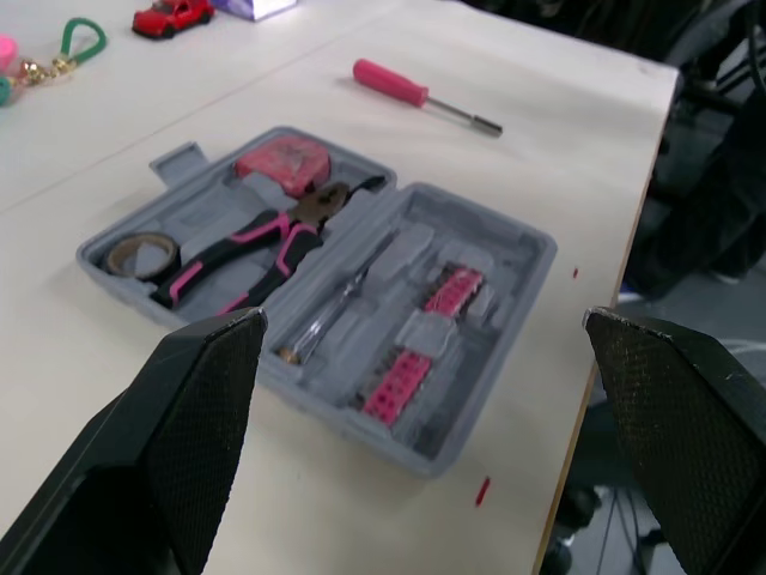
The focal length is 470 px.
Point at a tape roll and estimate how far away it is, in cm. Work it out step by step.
Position in the image: (147, 256)
Endpoints: (109, 251), (179, 261)
Apparent size = √((179 − 109)² + (261 − 251)²) = 71 px
Physical size ≈ 4.1 cm
Depth = focal length × physical size ÷ apparent size = 470 × 4.1 ÷ 71 = 27.1 cm
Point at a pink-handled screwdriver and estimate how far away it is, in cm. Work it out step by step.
Position in the image: (371, 74)
Endpoints: (353, 66), (500, 133)
Apparent size = √((500 − 353)² + (133 − 66)²) = 162 px
Physical size ≈ 17.0 cm
Depth = focal length × physical size ÷ apparent size = 470 × 17.0 ÷ 162 = 49.3 cm
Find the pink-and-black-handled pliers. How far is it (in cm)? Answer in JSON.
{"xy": [296, 227], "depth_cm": 30.6}
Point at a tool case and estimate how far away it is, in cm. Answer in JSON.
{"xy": [402, 371], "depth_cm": 24.2}
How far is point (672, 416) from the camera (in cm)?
7.4
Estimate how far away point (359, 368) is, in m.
0.248
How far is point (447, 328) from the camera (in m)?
0.263
